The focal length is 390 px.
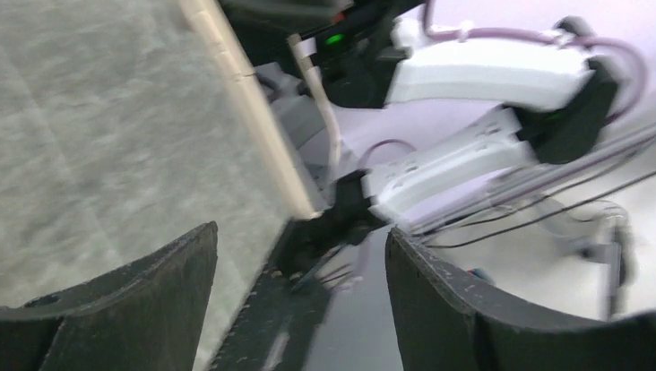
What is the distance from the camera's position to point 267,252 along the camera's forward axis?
54.2 centimetres

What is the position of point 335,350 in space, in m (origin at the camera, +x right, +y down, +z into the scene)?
(0.011, 0.236, 0.549)

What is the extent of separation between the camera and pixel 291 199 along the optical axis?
0.165 metres

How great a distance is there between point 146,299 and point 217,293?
0.390 meters

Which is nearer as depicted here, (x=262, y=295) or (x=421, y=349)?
(x=421, y=349)

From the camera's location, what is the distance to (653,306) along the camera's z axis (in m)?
1.049

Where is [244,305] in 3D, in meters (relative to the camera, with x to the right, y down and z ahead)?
(-0.103, 0.148, 0.473)

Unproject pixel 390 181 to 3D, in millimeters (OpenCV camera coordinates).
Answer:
(80, -5, 505)

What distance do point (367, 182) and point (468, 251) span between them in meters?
0.656

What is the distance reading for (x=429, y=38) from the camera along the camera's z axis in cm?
34.1

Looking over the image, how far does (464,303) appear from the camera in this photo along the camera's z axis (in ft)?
0.256

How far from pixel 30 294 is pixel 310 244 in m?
0.343

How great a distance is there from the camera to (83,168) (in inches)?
15.71

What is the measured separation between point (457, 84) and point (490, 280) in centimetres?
88.6

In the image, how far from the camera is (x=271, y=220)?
578 millimetres

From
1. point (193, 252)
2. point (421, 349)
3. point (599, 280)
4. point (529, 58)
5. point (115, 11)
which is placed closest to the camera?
point (421, 349)

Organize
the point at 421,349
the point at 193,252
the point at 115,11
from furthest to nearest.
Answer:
the point at 115,11 → the point at 193,252 → the point at 421,349

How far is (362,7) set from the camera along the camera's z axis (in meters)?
0.291

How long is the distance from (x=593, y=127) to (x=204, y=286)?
41.2 cm

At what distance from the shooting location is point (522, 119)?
0.428m

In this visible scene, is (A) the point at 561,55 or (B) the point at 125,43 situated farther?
(B) the point at 125,43

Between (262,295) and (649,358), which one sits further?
(262,295)

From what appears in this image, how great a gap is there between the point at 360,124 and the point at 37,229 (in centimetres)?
60.3
